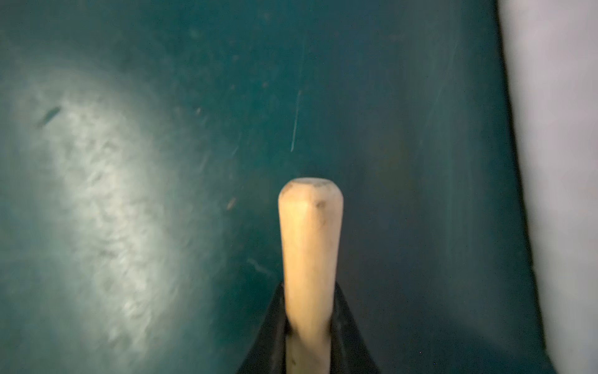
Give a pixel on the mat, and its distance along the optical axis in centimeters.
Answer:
(129, 162), 8.4 centimeters

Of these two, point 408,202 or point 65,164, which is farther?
point 408,202

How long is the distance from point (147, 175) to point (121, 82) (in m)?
0.036

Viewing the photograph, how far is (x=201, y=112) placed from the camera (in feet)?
0.299

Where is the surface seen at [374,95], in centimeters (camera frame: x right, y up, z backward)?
(4.1, 4.2, -11.3)

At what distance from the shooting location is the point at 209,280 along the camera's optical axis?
0.092 metres

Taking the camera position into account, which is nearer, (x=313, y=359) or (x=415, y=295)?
(x=313, y=359)

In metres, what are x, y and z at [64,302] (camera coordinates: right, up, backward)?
(-0.088, -0.043, -0.079)

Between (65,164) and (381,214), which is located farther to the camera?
(381,214)

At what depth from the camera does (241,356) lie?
0.064 m

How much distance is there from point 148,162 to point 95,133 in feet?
0.066

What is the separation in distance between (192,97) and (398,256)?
0.129 m

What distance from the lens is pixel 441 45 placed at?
0.409ft

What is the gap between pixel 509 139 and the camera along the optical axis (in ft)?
0.454

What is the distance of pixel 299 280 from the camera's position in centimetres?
7.1

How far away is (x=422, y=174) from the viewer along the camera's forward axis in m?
0.122

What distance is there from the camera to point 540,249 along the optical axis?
0.452 feet

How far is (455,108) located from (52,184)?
0.199 meters

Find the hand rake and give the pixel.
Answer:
(309, 239)
